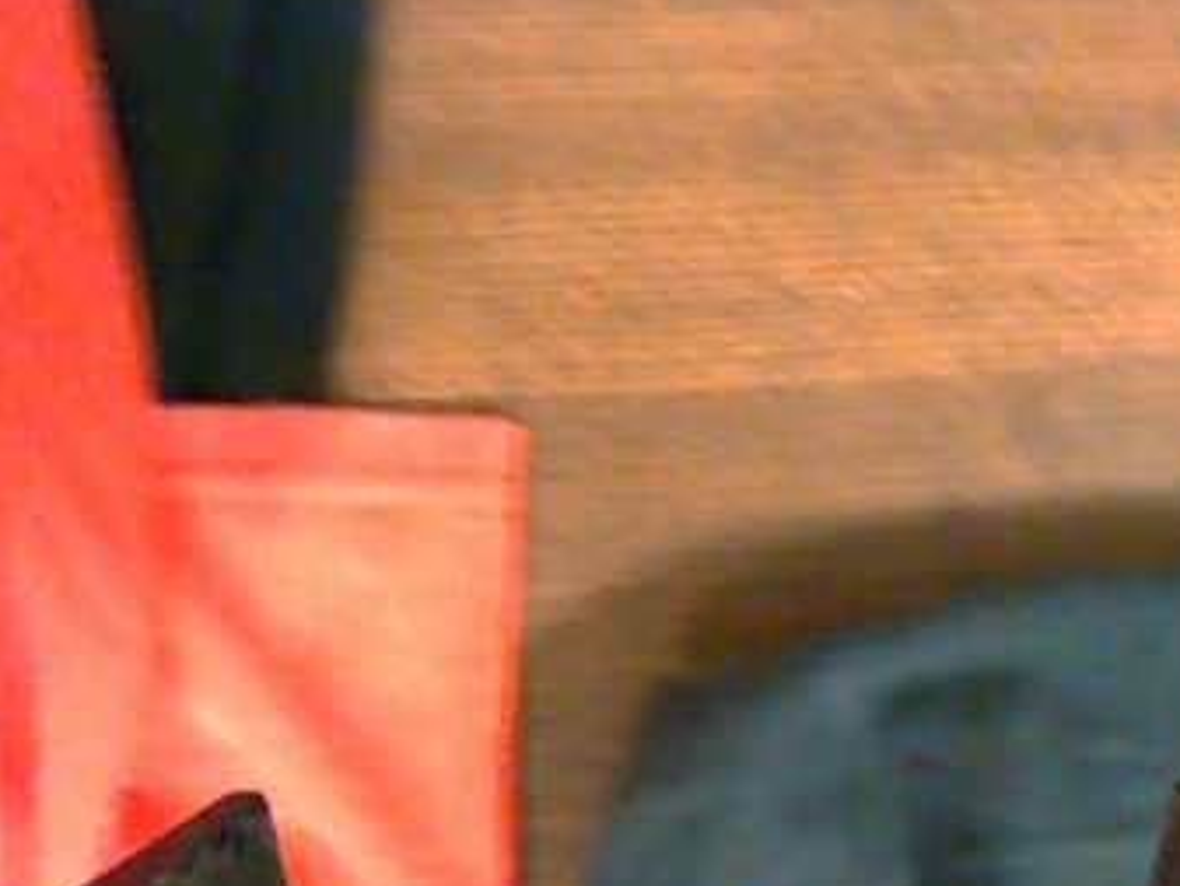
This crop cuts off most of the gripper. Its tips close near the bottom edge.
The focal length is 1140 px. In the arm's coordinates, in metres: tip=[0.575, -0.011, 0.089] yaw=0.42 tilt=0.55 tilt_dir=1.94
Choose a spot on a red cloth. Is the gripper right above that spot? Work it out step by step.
Red cloth: at (19, 604)
Going straight down, the gripper lands at: (706, 708)
Offset right in the picture ≈ -0.100 m
Offset up in the picture ≈ 0.016 m
Picture right, in the arm's axes = (cos(yaw), sin(yaw)) = (cos(0.42), sin(0.42)) = (0.913, 0.408)
Picture up, in the arm's axes = (-sin(yaw), cos(yaw)) = (-0.408, 0.913)
Move = offset right * picture right + offset up * picture up = -0.100 * (0.913, 0.408) + 0.016 * (-0.408, 0.913) = (-0.098, -0.026) m
New position = tip + move = (0.575, -0.011) + (-0.098, -0.026) = (0.477, -0.037) m
Length of the move = sqrt((-0.098)^2 + (-0.026)^2) = 0.101 m
Lined up (within 0.02 m)? 0.101 >= 0.02, so no
